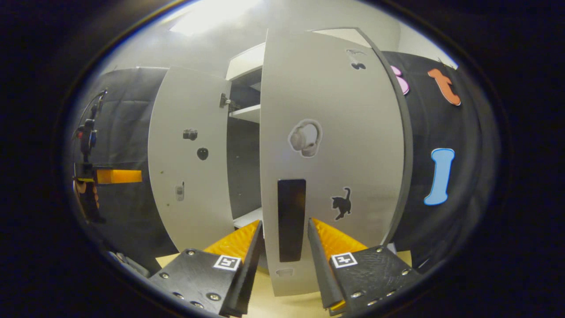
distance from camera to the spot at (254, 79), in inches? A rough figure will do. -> 17 inches
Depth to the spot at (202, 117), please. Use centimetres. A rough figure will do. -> 35 centimetres
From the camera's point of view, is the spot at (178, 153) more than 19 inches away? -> No
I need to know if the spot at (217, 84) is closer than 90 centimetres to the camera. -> Yes
